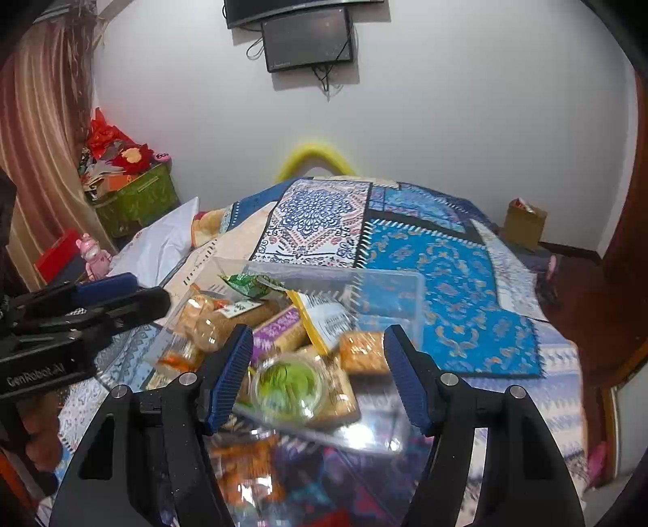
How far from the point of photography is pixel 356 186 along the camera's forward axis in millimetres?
510

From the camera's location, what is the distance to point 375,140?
1073mm

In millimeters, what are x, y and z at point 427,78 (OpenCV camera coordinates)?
(493, -853, 796)

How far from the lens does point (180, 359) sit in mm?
210

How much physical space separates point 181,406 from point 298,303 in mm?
166

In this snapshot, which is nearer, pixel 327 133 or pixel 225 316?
pixel 225 316

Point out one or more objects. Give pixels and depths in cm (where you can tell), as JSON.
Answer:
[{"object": "clear plastic bin", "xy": [389, 280]}, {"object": "green pea packet", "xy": [251, 284], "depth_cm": 25.8}, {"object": "yellow-and-white packet", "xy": [324, 320], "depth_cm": 22.0}, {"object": "green-lidded cup", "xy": [290, 385], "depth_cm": 16.7}]

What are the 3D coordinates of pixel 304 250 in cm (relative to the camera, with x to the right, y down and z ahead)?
(-1.9, -2.9, 39.3)

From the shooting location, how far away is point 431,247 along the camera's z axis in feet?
1.209

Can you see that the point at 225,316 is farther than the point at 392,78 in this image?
No

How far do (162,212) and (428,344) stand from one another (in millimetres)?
1664

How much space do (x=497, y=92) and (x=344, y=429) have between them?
1.370 meters

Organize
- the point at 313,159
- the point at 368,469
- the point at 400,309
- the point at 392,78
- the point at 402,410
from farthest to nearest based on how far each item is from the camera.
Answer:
1. the point at 313,159
2. the point at 392,78
3. the point at 400,309
4. the point at 402,410
5. the point at 368,469

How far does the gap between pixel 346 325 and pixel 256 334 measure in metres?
0.083

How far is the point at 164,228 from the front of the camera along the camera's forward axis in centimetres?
79.2

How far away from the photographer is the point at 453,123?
0.900 meters

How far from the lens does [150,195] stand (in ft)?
4.119

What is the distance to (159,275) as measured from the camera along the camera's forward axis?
0.698 meters
